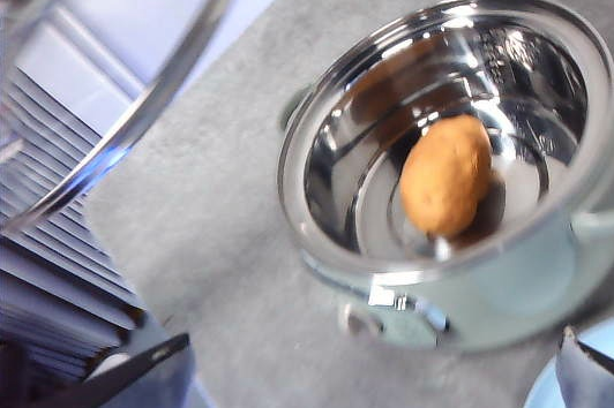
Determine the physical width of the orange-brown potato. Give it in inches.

2.5 inches

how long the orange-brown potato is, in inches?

3.7 inches

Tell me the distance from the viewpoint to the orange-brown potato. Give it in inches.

14.4 inches

